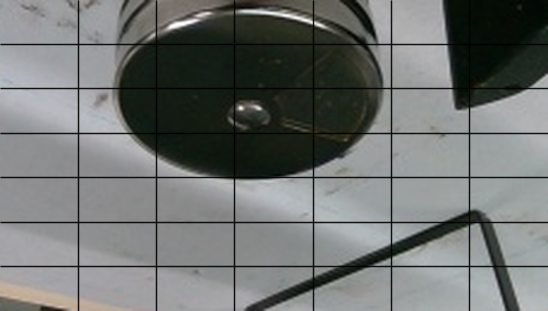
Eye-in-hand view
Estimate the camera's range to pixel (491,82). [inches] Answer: Roughly 3.2 in.
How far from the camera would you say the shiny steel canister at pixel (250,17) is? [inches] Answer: Roughly 2.5 in.
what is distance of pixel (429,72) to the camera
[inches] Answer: Roughly 7.4 in.
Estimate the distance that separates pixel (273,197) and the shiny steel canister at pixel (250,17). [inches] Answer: Roughly 7.9 in.
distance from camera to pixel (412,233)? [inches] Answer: Roughly 11.8 in.
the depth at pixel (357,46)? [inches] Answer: Roughly 2.8 in.
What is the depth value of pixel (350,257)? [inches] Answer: Roughly 12.8 in.
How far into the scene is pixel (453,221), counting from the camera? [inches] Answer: Roughly 11.2 in.
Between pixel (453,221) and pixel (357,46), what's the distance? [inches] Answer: Roughly 9.3 in.
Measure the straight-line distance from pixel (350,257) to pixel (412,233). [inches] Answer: Roughly 1.8 in.
